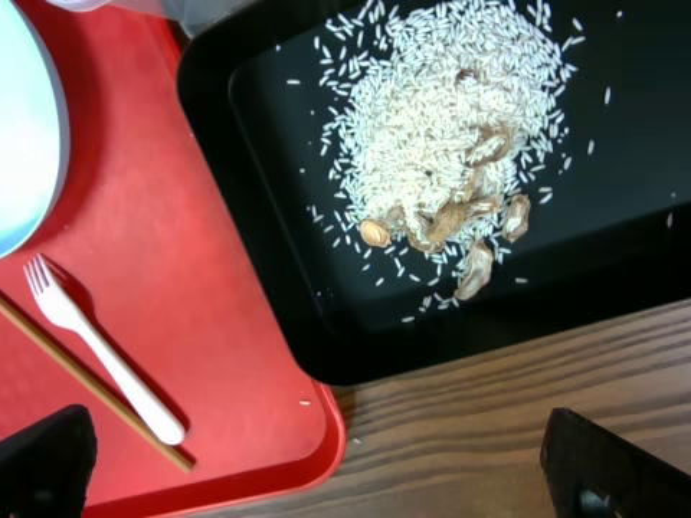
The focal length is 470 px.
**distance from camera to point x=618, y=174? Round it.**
9 in

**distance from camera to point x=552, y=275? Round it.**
10 in

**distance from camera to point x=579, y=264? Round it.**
10 in

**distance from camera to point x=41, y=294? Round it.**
12 in

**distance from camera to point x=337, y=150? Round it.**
10 in

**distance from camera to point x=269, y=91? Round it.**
10 in

